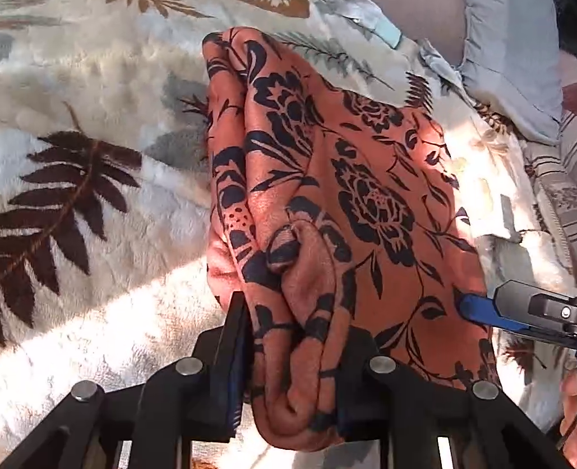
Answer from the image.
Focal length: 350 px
I'm trying to tell which is farther from the camera, the surface at (147, 343) or the surface at (255, 3). Reply in plain English.
The surface at (255, 3) is deeper.

What's the depth of the surface at (81, 330) in this frame? Round it. Reply in plain English.
13 centimetres, roughly.

How far off is the surface at (448, 59) from whoever took this picture? Round it. Reply in plain English.
58 centimetres or so.

From this vantage point, how far off is the surface at (436, 221)? Round it. Reply in plain English.
The camera is 24 centimetres from the surface at (436, 221).

Which is farther from the spot the photo was taken from, the surface at (225, 375) or the surface at (393, 179)? Reply in plain English.
The farther one is the surface at (393, 179).

Any idea how far the surface at (147, 343) is from the surface at (393, 179)? Round it. Reply in plain English.
Straight line: 19 centimetres.

How far apart, point to point, are the surface at (255, 3) and the surface at (81, 330)? Round it. Reply in plain English.
Just about 40 centimetres.

